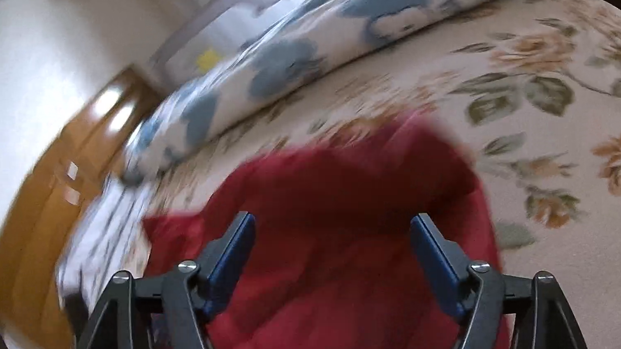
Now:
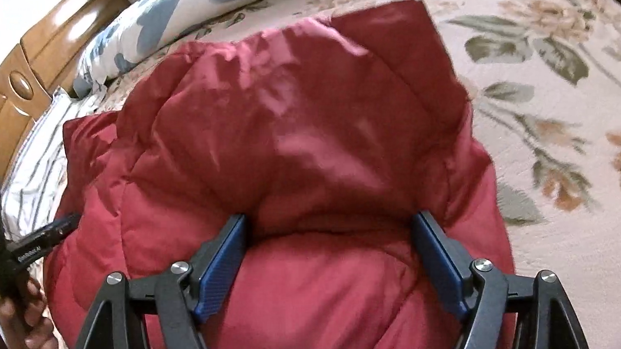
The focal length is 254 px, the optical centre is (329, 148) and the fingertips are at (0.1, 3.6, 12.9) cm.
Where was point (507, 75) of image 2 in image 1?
[501, 130]
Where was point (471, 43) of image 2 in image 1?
[469, 109]
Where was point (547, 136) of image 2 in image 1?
[537, 172]
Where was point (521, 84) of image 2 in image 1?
[513, 135]
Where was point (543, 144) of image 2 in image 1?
[534, 180]
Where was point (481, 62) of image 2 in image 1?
[479, 125]
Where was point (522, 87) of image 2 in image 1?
[514, 136]
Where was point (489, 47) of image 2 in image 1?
[484, 107]
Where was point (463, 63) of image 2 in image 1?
[465, 130]
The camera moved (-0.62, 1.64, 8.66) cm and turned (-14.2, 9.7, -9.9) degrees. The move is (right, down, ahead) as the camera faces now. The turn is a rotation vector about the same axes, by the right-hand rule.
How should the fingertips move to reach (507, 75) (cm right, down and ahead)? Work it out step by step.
Match in image 1: (501, 130)
Lens distortion: too large to triangulate
Estimated depth ≈ 20.7 cm
Right of the camera ≈ 18.4 cm
Down from the camera ≈ -7.5 cm
Offset = (right, down, depth) - fingertips = (18.4, -7.5, 20.7) - (0.1, 3.6, 12.9) = (18.3, -11.1, 7.8) cm
Between the fingers? no
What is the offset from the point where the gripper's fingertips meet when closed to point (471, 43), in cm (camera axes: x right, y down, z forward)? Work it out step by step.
Match in image 1: (469, 109)
Lens distortion: too large to triangulate
Estimated depth ≈ 24.5 cm
Right of the camera ≈ 16.5 cm
Down from the camera ≈ -12.2 cm
Offset = (right, down, depth) - fingertips = (16.5, -12.2, 24.5) - (0.1, 3.6, 12.9) = (16.4, -15.8, 11.6) cm
Between the fingers? no
